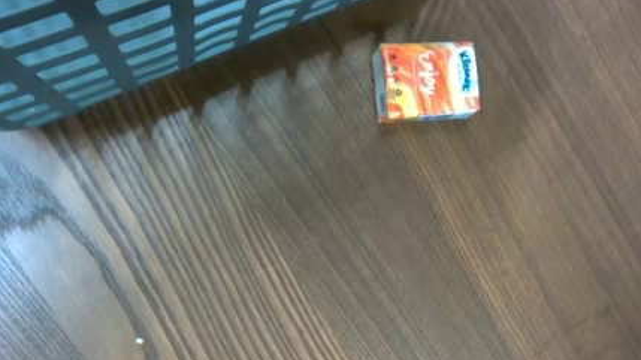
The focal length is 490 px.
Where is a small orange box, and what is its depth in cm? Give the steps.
Pixel: (425, 72)
Edge pixels: (375, 83), (476, 79)
Span in the image = √((476 - 375)² + (83 - 79)²) = 101 px
Actual span ≈ 7.5 cm
Depth = focal length × actual span / span in the image = 490 × 7.5 / 101 = 36.4 cm
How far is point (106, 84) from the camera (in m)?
0.263
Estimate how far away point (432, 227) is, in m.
0.379
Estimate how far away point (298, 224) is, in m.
0.355
